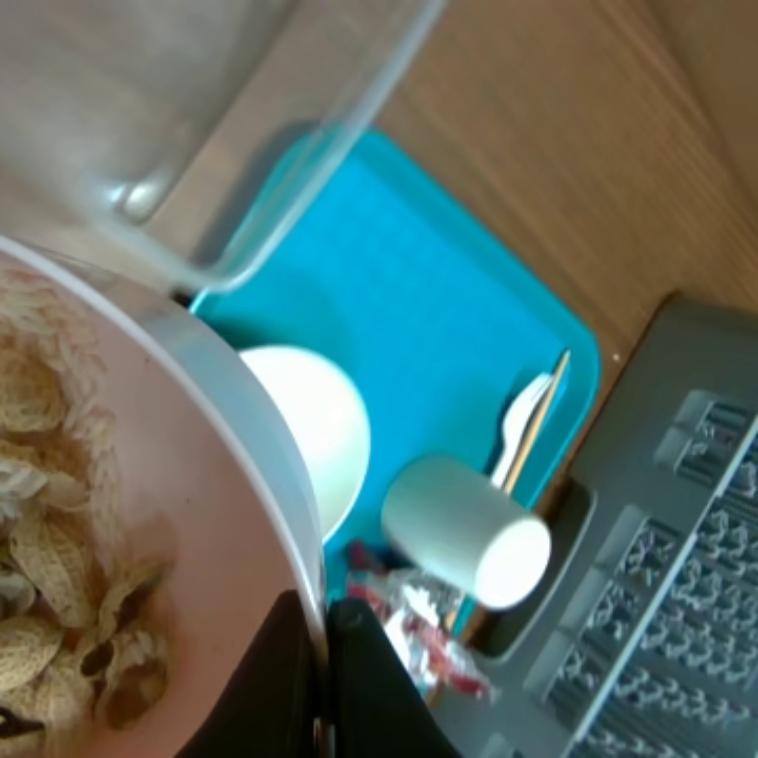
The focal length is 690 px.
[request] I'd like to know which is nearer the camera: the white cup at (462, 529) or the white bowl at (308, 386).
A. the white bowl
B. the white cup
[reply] A. the white bowl
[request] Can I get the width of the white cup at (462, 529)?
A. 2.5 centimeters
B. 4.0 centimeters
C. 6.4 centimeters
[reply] C. 6.4 centimeters
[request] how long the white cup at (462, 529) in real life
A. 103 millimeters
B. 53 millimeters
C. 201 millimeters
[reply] A. 103 millimeters
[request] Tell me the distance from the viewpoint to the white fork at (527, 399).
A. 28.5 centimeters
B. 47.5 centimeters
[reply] B. 47.5 centimeters
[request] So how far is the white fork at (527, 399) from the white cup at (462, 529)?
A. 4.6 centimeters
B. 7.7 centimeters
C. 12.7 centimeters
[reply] C. 12.7 centimeters
